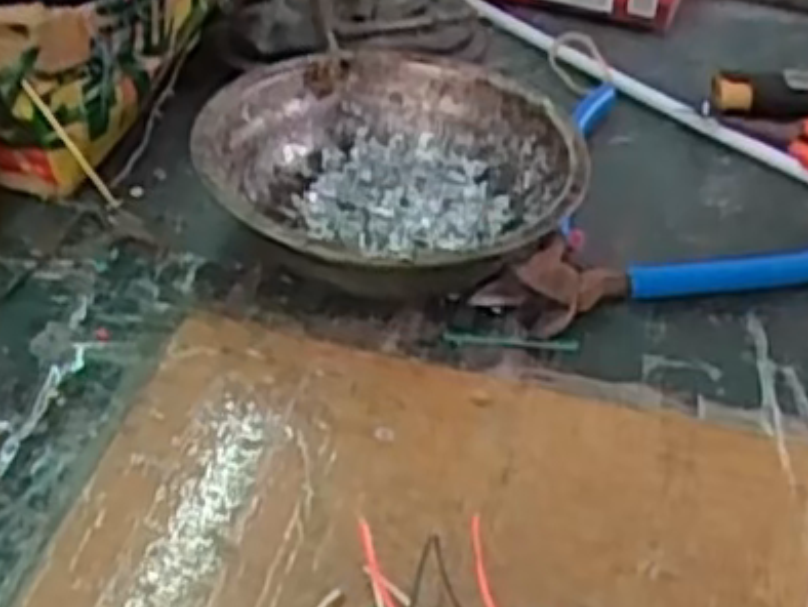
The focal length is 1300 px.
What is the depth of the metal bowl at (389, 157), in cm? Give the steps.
Edges: (191, 136), (590, 178)
Physical size ≈ 13.6 cm
Size in pixels = √((590 − 191)² + (178 − 136)²) = 401 px
Depth = focal length × physical size / size in pixels = 1300 × 13.6 / 401 = 44.1 cm
